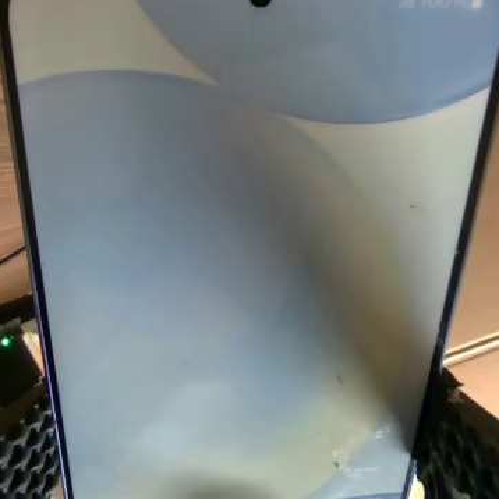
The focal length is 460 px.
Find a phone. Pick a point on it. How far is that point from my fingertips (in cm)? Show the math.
Where the fingertips would meet: pixel (216, 409), depth ≈ 9.5 cm
Phone: pixel (248, 276), depth ≈ 7.9 cm
Ahead = object depth − fingertip depth = 7.9 − 9.5 = -1.6 cm
Right of the fingertips ≈ 0.6 cm
Down from the fingertips ≈ -2.9 cm
Total distance = √(ahead² + right² + down²) = √((-1.6)² + 0.6² + (-2.9)²) = 3.4 cm
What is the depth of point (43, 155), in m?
0.072
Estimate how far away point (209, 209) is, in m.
0.075
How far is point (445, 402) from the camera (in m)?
0.085
